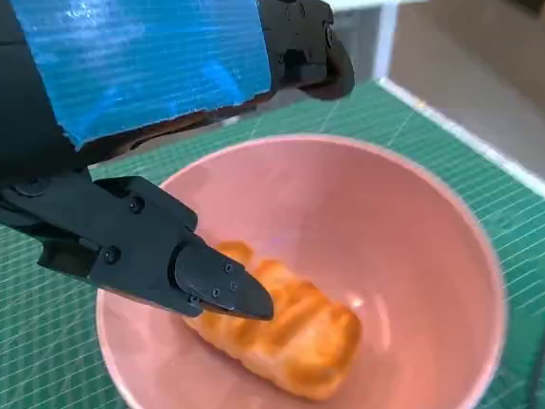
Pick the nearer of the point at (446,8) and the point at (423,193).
The point at (423,193)

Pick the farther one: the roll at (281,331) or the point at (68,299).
The point at (68,299)

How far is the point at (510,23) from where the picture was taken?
About 231.3 cm

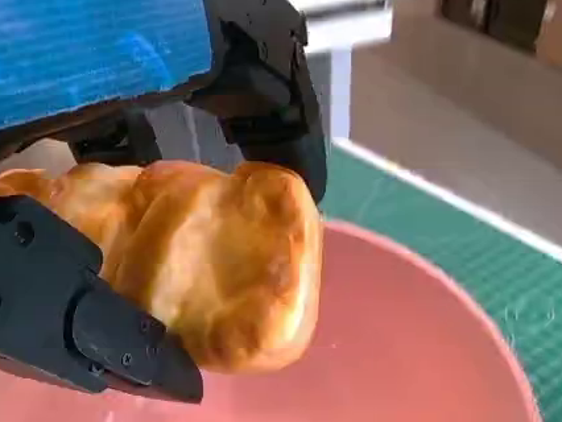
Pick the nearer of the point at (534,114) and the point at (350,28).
The point at (350,28)

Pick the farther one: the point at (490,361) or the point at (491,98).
The point at (491,98)

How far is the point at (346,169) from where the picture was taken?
About 49.2 cm

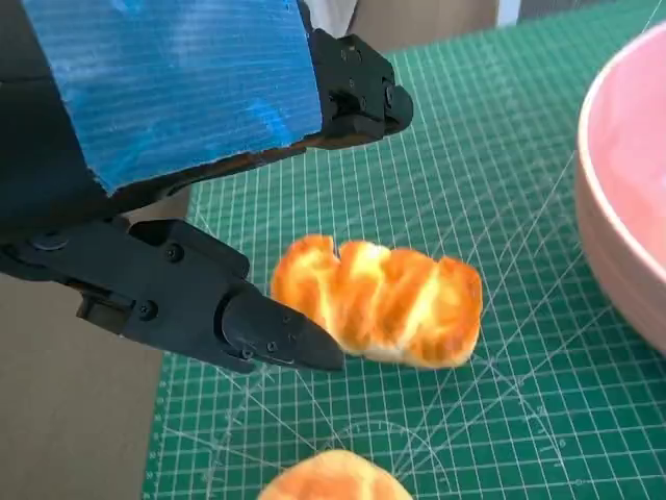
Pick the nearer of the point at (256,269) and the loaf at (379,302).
The loaf at (379,302)

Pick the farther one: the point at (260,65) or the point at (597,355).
The point at (597,355)

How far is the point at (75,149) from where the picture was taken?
About 5.2 cm

